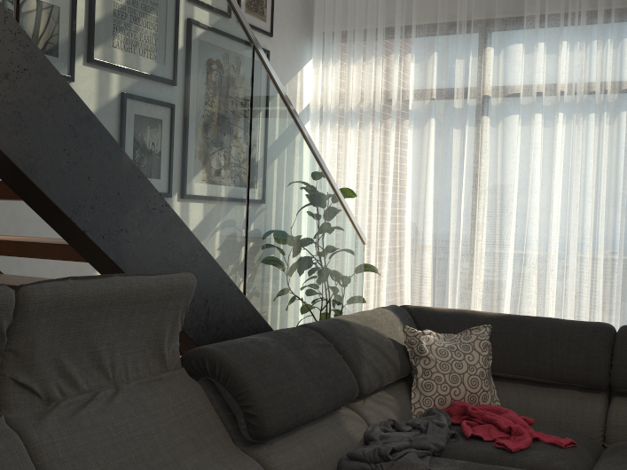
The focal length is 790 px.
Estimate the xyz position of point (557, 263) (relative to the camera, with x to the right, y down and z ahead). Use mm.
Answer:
(1474, 174, 4742)

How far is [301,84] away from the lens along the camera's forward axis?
5509 millimetres

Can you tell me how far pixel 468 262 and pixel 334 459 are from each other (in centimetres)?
280

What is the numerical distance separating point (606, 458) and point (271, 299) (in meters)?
1.29

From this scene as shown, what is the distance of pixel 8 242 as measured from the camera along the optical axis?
246 centimetres

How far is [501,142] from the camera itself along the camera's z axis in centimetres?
496

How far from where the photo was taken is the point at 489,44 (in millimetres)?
5041

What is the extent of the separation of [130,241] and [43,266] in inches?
58.1

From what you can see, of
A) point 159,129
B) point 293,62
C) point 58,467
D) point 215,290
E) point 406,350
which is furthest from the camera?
point 293,62

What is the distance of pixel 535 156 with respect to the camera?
16.1 ft

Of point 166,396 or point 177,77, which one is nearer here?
point 166,396

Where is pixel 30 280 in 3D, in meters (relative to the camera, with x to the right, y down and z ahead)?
(-1.08, 0.17, 3.00)

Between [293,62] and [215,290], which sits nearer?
[215,290]

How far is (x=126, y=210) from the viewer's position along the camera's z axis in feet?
7.13

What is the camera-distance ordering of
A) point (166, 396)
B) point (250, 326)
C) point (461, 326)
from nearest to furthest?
point (166, 396) < point (250, 326) < point (461, 326)

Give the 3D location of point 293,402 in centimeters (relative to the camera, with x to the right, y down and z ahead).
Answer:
(-6, 49, 231)

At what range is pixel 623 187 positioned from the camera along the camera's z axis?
4560mm

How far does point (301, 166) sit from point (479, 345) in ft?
3.35

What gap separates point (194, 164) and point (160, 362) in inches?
26.6

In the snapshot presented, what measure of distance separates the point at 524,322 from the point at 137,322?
73.4 inches

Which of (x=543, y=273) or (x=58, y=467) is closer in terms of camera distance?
(x=58, y=467)

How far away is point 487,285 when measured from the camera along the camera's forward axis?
4.89 m

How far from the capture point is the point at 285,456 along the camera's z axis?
7.29 feet
